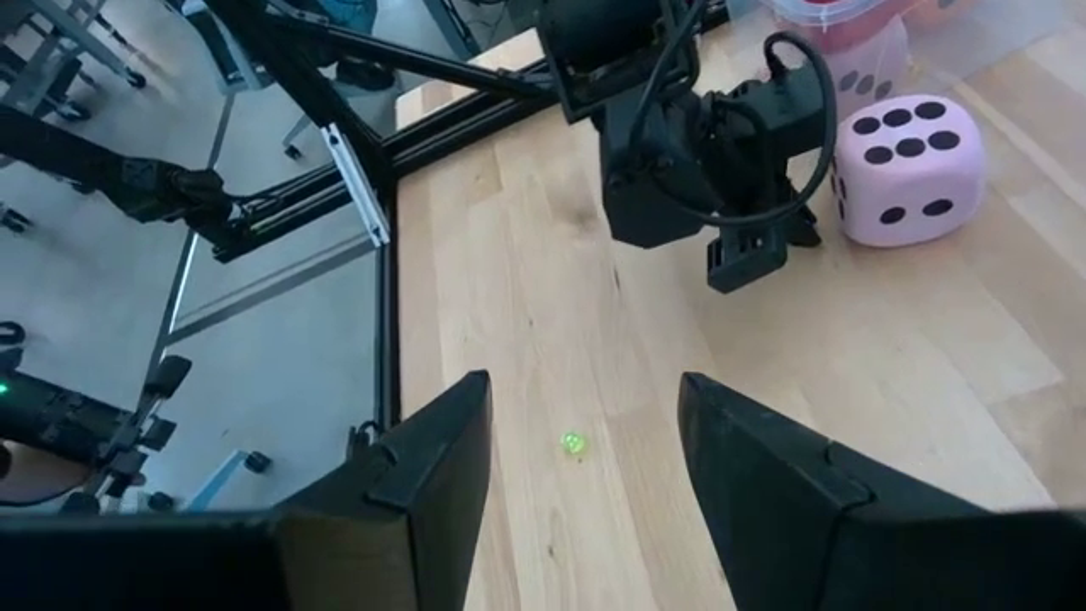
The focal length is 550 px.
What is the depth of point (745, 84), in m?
0.376
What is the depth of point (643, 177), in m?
0.312
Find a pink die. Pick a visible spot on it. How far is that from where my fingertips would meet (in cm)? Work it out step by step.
Where the fingertips would meet: at (593, 395), depth ~ 10.9 cm
Pink die: at (906, 179), depth ~ 35.8 cm
Ahead = object depth - fingertip depth = 35.8 - 10.9 = 24.9 cm
Right of the fingertips ~ 23.0 cm
Down from the fingertips ~ -9.9 cm
Straight-line distance = sqrt(ahead**2 + right**2 + down**2) = sqrt(24.9**2 + 23.0**2 + (-9.9)**2) = 35.3 cm
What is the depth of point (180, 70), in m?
4.015
